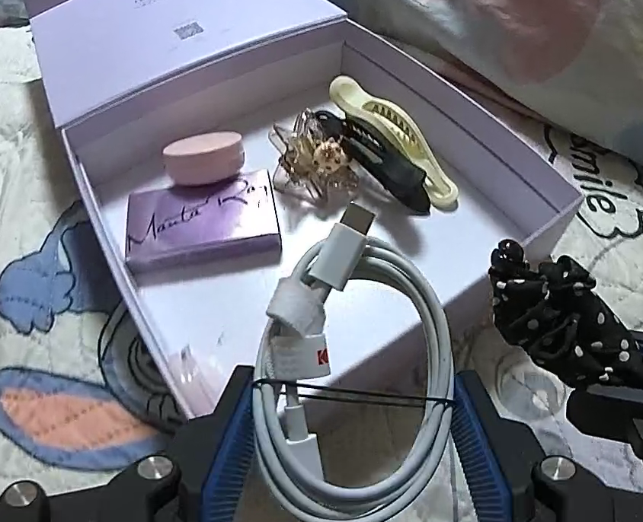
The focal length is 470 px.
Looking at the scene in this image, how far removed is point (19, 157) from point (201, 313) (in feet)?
0.709

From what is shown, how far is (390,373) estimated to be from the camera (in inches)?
8.13

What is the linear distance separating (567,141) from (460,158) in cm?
14.1

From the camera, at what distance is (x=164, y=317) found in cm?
24.2

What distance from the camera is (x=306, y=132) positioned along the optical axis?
0.927ft

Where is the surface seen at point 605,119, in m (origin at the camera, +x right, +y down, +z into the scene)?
(0.227, -0.114, 0.314)

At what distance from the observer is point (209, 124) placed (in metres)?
0.320

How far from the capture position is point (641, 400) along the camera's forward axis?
0.329ft

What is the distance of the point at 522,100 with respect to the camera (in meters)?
0.348

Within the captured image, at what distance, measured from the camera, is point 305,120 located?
0.285 m

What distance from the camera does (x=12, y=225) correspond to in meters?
0.271

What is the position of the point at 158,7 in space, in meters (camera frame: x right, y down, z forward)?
(-0.137, -0.207, 0.327)

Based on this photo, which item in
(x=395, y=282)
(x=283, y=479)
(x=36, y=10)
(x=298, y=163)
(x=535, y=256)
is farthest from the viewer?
(x=36, y=10)

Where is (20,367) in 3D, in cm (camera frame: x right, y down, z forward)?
(-16.8, 5.9, 21.7)

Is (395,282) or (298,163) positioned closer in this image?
(395,282)

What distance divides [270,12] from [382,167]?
0.531ft

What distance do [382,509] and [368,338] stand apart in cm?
13.9

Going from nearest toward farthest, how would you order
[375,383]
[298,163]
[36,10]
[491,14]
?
1. [375,383]
2. [298,163]
3. [491,14]
4. [36,10]

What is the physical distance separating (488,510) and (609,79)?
0.346 meters

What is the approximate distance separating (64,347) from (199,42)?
216 millimetres

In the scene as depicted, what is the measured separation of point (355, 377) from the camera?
0.180 meters

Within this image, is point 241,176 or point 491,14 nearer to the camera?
point 241,176

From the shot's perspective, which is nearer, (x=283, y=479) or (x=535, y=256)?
(x=283, y=479)
